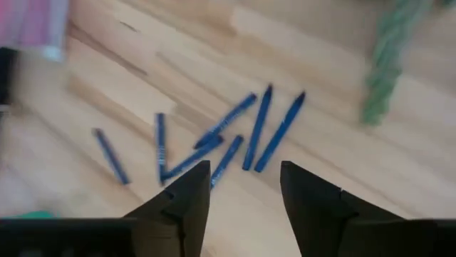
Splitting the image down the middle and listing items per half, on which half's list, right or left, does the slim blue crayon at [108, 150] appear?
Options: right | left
left

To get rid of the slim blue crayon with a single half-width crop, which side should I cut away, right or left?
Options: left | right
left

